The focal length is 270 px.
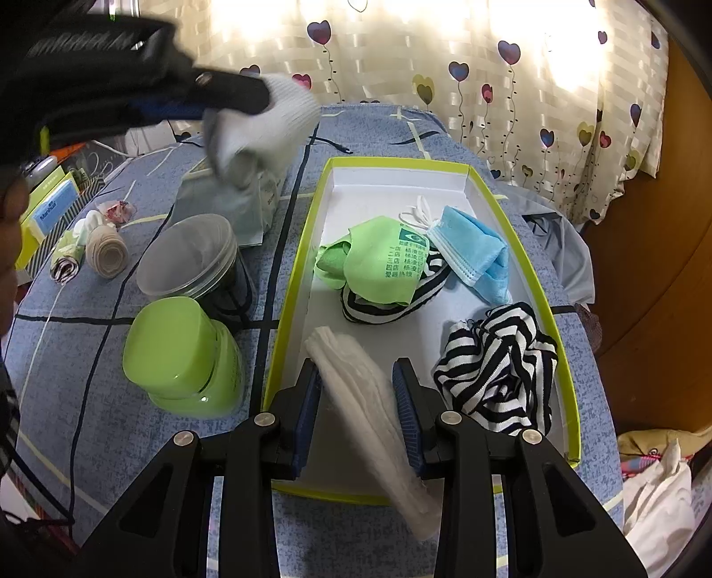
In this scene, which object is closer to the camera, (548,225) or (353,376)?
(353,376)

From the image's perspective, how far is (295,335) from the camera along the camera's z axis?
0.153 metres

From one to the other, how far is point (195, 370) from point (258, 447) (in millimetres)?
55

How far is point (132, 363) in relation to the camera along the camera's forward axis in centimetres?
9.3

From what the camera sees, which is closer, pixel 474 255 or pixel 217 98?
pixel 217 98

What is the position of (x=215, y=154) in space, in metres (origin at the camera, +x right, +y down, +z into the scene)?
(-0.060, -0.063, 0.096)

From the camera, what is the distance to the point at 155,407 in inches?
5.27

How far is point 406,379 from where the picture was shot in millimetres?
99

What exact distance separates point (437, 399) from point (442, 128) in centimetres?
52.6

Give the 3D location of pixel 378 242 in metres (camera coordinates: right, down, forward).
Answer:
(0.014, -0.032, 0.155)

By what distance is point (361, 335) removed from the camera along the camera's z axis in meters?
0.165

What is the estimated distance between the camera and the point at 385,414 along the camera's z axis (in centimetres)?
9.8

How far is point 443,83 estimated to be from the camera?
42.7 centimetres

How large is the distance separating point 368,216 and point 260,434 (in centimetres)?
20.8

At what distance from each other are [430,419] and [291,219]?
0.216 metres

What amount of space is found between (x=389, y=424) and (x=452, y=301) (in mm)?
109

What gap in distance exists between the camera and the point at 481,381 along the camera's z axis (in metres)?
0.115

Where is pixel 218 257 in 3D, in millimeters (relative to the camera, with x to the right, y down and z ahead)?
(-72, -22, 133)

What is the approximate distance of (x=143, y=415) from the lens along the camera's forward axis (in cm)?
12.9

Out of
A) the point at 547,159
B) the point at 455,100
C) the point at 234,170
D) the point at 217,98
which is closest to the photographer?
the point at 217,98

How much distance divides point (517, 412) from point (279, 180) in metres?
0.272

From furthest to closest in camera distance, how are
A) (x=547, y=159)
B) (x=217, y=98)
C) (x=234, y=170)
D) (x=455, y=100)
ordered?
(x=547, y=159)
(x=455, y=100)
(x=234, y=170)
(x=217, y=98)

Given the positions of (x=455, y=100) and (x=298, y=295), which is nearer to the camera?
(x=298, y=295)
